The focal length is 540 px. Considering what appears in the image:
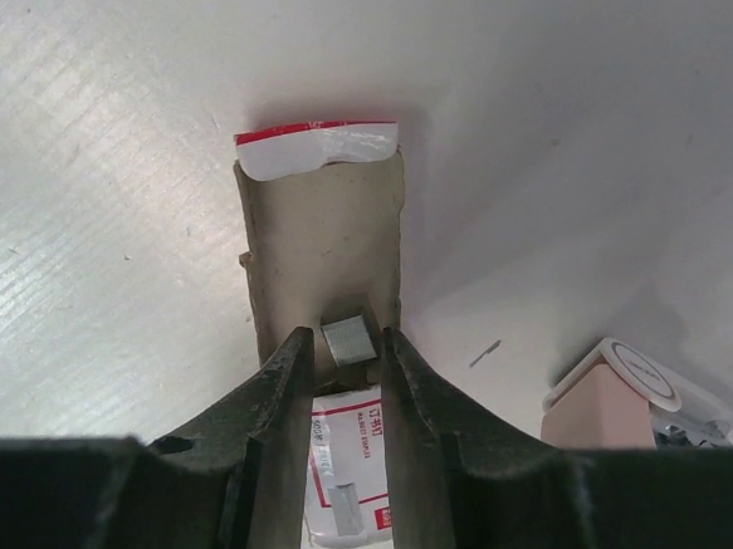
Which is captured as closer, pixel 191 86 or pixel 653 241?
pixel 191 86

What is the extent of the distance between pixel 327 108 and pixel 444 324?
0.229 ft

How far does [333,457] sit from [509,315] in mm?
67

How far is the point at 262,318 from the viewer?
150 millimetres

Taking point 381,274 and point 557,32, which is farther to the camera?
point 381,274

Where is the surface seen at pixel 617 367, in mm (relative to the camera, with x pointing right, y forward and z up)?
(67, 146, -25)

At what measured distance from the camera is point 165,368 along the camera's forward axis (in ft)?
0.543

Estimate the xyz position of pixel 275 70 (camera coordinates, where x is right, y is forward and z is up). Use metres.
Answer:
(-0.021, 0.123, 0.047)

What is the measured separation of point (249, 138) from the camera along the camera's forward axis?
0.122 metres

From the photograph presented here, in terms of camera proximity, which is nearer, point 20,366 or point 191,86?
point 191,86

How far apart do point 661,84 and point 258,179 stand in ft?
0.317

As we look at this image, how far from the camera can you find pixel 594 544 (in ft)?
0.100

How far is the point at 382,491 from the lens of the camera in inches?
6.69

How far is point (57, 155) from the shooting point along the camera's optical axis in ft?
0.433

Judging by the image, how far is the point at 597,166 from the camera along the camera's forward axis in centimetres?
13.6

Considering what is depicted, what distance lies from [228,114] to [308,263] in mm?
41

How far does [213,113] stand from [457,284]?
78mm

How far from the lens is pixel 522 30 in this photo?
0.120 metres

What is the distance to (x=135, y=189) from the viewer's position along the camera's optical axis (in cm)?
13.7

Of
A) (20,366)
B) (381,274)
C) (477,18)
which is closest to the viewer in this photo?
(477,18)

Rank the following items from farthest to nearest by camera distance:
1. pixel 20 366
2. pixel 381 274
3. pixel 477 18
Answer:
pixel 20 366, pixel 381 274, pixel 477 18

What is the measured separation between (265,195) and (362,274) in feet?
0.105

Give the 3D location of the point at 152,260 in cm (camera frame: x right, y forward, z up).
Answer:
(-5.9, 14.7, 0.4)
